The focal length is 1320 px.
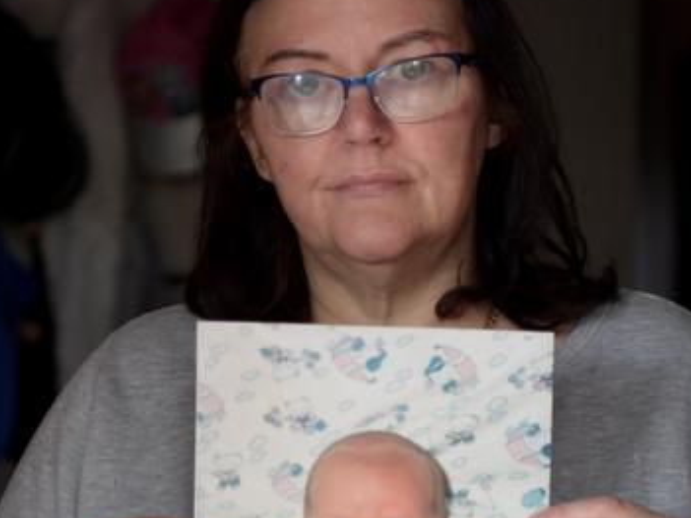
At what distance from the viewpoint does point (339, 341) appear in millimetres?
913

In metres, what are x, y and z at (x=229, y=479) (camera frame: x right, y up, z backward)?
(-0.08, -0.15, -0.92)

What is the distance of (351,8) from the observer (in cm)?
108

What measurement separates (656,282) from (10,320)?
5899 millimetres

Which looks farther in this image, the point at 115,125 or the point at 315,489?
the point at 115,125

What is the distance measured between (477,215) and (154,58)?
168cm

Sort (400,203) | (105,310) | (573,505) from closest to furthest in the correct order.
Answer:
(573,505)
(400,203)
(105,310)

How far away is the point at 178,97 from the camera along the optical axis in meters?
2.85

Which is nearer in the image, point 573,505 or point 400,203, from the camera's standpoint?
point 573,505

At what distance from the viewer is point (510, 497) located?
898 mm

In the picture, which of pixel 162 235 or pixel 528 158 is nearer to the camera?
pixel 528 158

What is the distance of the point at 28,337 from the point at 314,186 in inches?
69.7

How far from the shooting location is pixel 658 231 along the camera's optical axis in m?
8.13

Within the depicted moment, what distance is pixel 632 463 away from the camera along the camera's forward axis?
1.09m

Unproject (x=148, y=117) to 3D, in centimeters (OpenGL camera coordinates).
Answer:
(-43, 31, -286)

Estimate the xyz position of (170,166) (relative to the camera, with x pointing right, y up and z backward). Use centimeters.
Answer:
(-38, 20, -289)

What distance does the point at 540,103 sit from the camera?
3.99 feet

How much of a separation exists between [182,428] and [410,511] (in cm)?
35

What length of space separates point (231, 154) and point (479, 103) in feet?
0.87

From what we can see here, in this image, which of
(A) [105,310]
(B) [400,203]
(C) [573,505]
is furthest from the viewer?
(A) [105,310]

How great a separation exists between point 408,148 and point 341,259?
0.11 m

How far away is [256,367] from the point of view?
92 cm

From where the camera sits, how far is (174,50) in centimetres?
281
